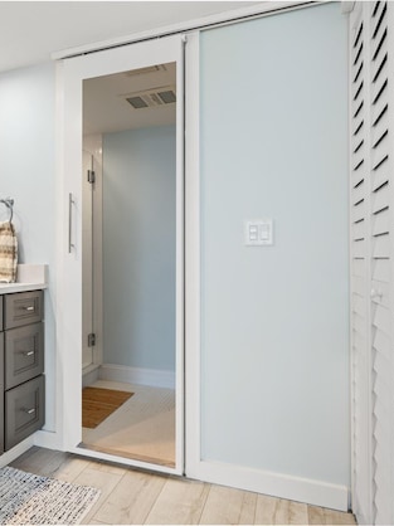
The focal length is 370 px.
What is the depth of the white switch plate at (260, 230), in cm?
165.7
